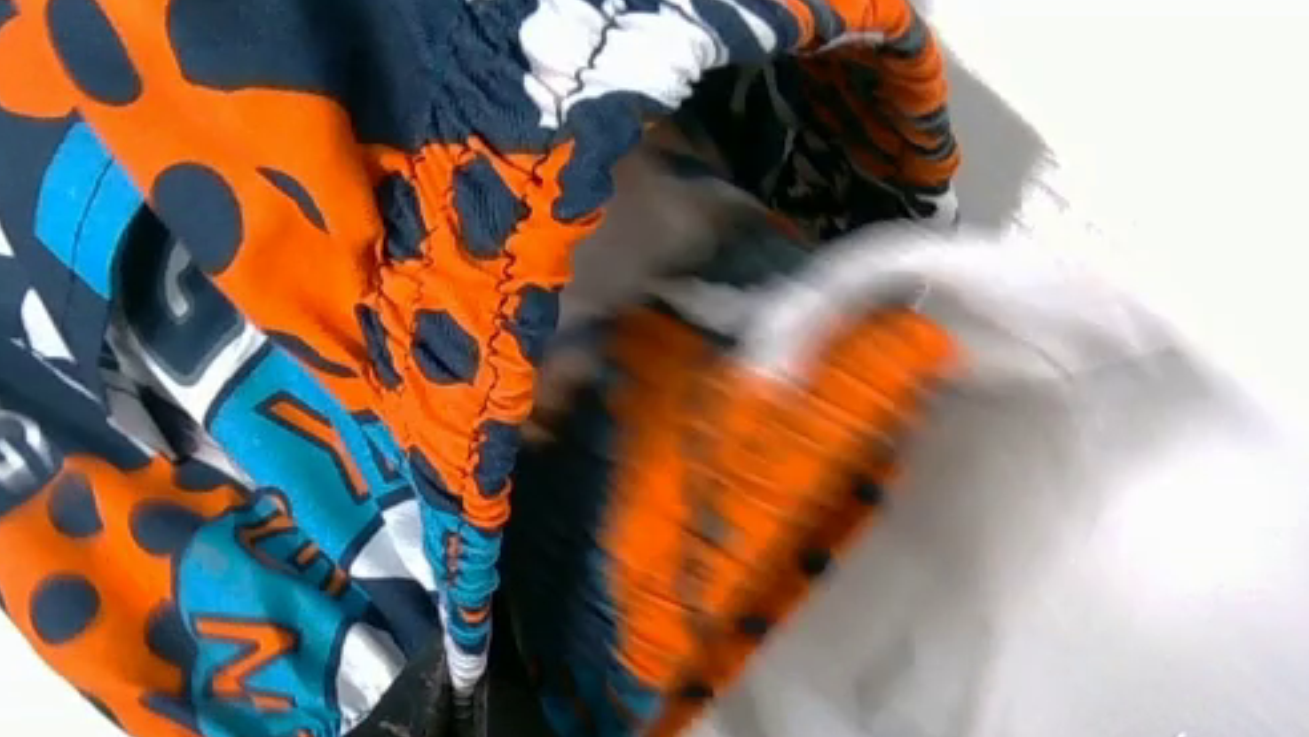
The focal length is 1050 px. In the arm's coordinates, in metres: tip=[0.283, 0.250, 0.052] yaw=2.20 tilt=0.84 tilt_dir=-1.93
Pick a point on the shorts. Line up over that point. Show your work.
Shorts: pixel (304, 182)
Where the gripper would land: (608, 590)
Gap right in the picture ~ -0.010 m
Gap up in the picture ~ 0.063 m
Picture right, in the arm's axes = (cos(yaw), sin(yaw)) = (cos(2.20), sin(2.20)) = (-0.589, 0.808)
Picture up, in the arm's axes = (-sin(yaw), cos(yaw)) = (-0.808, -0.589)
Move = gap right * picture right + gap up * picture up = -0.010 * (-0.589, 0.808) + 0.063 * (-0.808, -0.589) = (-0.045, -0.045) m
New position = tip + move = (0.283, 0.250) + (-0.045, -0.045) = (0.238, 0.205) m
Distance to move = sqrt((-0.045)**2 + (-0.045)**2) = 0.064 m
Lined up already (within 0.02 m)? 0.064 >= 0.02, so no
